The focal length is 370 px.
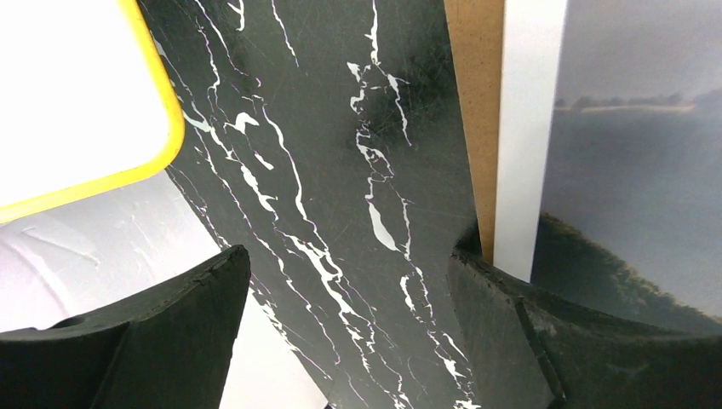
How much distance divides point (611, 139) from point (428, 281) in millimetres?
98

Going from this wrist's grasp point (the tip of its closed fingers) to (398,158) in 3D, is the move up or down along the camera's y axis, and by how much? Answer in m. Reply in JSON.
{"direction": "up", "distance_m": 0.036}

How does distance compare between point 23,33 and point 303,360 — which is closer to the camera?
point 23,33

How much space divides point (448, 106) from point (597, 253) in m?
0.065

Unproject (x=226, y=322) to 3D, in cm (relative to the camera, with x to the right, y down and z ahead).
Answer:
(-4.2, 3.8, 12.1)

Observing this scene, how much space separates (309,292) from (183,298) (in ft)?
0.496

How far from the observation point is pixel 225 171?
198mm

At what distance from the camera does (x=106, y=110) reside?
0.137 m

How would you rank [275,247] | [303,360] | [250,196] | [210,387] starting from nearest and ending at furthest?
[210,387]
[250,196]
[275,247]
[303,360]

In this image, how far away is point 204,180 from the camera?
214 mm

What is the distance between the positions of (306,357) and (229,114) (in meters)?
0.232

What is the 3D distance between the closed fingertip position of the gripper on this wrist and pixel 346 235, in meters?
0.030

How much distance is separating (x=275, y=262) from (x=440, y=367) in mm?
118

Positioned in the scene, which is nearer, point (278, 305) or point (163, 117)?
point (163, 117)

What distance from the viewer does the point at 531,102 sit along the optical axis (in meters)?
0.097

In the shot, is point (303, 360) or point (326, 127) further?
point (303, 360)

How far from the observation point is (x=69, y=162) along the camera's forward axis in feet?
0.461

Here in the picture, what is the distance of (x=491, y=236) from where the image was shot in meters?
0.131

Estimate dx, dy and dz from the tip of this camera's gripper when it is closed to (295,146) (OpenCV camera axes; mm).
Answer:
(-23, -44, 7)

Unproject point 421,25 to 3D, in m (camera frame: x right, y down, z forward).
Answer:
(0.019, -0.050, 0.100)

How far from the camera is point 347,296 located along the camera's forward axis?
8.48 inches

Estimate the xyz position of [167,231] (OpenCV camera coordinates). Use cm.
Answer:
(-14.6, 1.8, 28.7)

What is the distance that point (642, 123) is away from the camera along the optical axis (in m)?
0.086

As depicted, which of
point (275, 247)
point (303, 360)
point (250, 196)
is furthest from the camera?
point (303, 360)

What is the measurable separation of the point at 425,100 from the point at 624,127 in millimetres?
53

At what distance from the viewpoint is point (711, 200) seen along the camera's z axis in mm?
88

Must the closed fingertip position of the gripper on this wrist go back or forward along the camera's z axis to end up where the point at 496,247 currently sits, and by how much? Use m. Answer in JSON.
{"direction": "back", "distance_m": 0.018}
